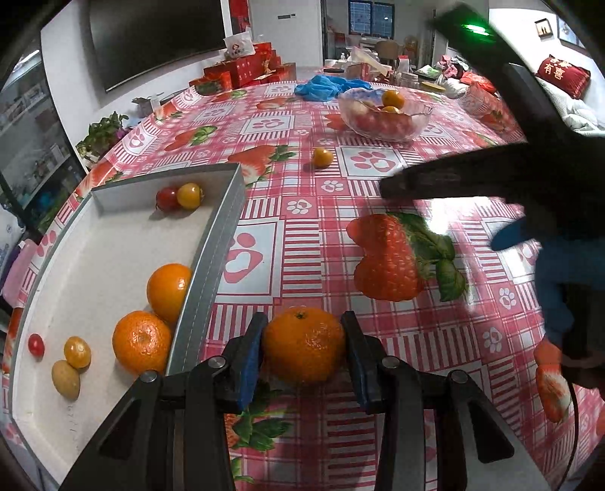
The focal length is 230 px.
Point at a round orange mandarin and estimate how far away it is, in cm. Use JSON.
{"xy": [303, 344], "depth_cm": 9.0}
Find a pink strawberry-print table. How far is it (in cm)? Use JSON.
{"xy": [303, 234], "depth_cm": 17.0}
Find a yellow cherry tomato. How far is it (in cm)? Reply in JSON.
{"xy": [180, 196], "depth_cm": 17.8}
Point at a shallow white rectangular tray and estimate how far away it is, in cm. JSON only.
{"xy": [217, 249], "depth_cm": 14.0}
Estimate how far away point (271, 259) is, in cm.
15.9
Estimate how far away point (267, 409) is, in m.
0.102
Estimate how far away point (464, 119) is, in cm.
35.8
